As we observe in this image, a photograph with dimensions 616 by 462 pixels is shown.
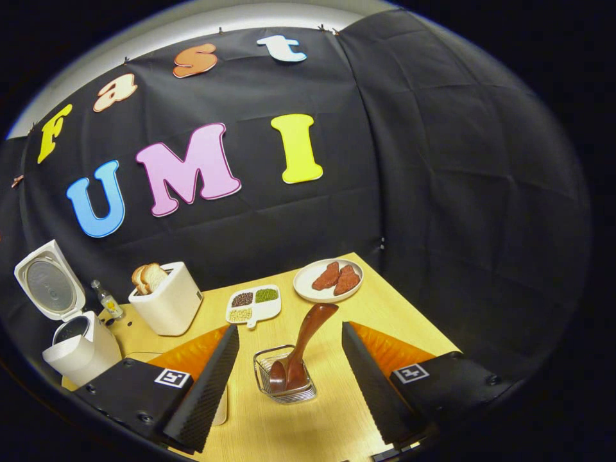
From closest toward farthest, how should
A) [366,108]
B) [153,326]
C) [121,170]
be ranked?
1. [153,326]
2. [121,170]
3. [366,108]

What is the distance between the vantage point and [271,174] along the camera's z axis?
699 mm

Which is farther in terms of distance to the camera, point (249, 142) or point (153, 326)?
point (249, 142)

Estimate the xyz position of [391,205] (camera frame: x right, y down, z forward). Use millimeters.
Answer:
(358, -126, 823)

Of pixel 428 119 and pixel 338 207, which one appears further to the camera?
pixel 338 207

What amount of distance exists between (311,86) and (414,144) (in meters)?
0.48

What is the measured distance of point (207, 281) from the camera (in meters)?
0.72

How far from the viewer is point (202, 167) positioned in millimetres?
618

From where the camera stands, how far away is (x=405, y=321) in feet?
1.17

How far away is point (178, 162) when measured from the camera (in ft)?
1.92

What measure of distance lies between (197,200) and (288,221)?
34.4cm

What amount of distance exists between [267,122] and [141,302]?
76.4 centimetres

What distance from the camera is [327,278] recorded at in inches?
21.67

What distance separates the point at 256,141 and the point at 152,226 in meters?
0.53

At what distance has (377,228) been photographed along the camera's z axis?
889 millimetres

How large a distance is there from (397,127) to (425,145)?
0.473ft

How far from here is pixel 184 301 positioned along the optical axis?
46.5 centimetres

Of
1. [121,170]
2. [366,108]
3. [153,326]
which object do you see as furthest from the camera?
[366,108]

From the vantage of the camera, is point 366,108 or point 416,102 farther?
point 366,108

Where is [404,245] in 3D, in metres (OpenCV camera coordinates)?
(0.419, 0.068, 0.815)

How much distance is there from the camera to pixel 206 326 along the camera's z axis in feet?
1.45

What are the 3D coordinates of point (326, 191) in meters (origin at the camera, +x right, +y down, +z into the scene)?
(0.075, -0.172, 0.776)

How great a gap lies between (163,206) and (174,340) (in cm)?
52.2
